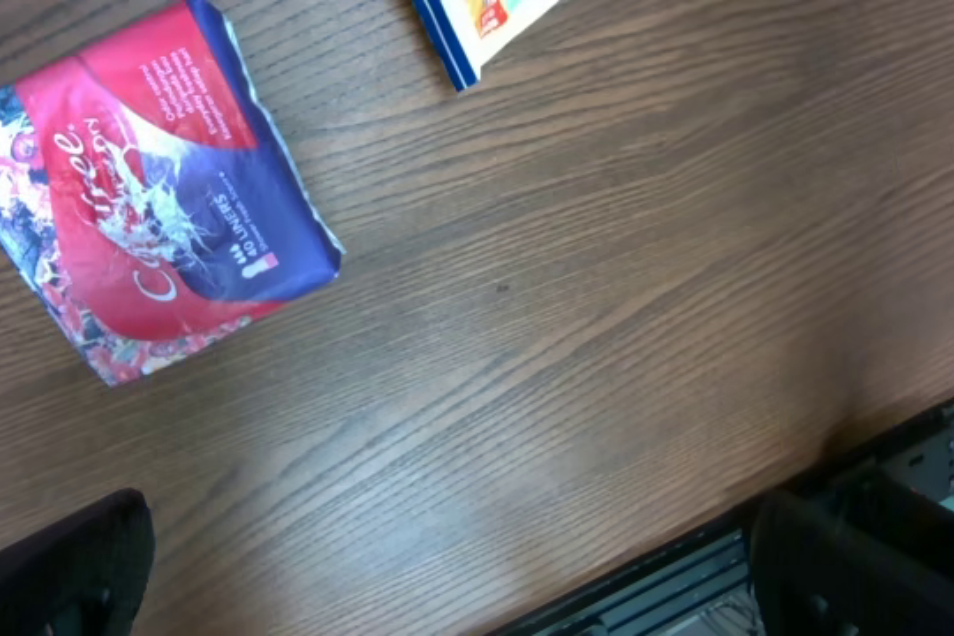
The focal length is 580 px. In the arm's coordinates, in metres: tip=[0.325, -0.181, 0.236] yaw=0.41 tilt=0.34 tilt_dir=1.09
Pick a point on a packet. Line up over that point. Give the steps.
Packet: at (119, 165)
Spot straight below the gripper: (325, 277)
Gap right in the picture ≈ -0.084 m
Gap up in the picture ≈ 0.060 m
Picture right, in the arm's axes = (cos(yaw), sin(yaw)) = (cos(0.41), sin(0.41)) = (0.917, 0.399)
Picture up, in the arm's axes = (-sin(yaw), cos(yaw)) = (-0.399, 0.917)
Move = gap right × picture right + gap up × picture up = -0.084 × (0.917, 0.399) + 0.060 × (-0.399, 0.917) = (-0.101, 0.022) m
Goal = tip + move = (0.325, -0.181) + (-0.101, 0.022) = (0.224, -0.159) m
Length of the move = √((-0.101)² + 0.022²) = 0.103 m
Already lined up (within 0.02 m)? 0.103 ≥ 0.02, so no
